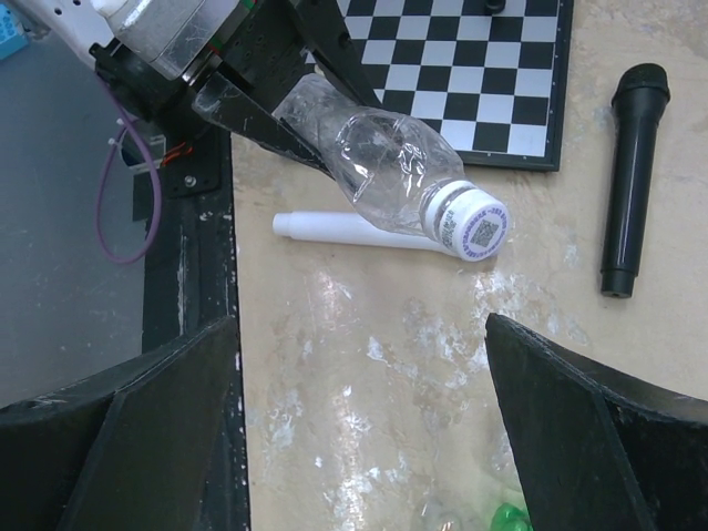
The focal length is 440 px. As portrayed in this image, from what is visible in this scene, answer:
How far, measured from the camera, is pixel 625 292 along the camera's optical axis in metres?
0.373

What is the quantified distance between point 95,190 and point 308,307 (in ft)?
1.083

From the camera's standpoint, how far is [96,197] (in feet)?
1.814

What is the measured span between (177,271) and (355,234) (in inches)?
8.30

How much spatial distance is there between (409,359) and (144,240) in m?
0.340

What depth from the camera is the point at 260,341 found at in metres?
0.455

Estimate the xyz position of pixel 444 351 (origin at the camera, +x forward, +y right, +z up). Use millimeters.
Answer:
(412, 87, -82)

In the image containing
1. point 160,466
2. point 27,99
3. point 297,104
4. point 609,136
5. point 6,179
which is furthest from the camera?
point 27,99

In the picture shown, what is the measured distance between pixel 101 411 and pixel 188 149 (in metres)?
0.520

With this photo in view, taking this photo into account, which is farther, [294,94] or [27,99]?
[27,99]

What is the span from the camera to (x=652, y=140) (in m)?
0.401

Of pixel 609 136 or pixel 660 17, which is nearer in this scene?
pixel 609 136

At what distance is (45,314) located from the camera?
514mm

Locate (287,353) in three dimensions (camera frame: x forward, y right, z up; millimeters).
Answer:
(445, -68, -89)

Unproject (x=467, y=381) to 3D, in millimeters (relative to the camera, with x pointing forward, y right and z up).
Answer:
(399, 105, -108)

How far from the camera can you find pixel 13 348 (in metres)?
0.508

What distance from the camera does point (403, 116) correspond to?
225 mm

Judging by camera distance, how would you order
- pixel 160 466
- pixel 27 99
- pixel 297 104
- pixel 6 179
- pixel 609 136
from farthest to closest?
pixel 27 99 → pixel 6 179 → pixel 609 136 → pixel 297 104 → pixel 160 466

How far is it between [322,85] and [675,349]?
0.367 metres

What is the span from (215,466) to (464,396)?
24.9 cm

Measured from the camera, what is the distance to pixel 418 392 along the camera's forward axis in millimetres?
406

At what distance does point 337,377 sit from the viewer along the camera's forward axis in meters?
0.426
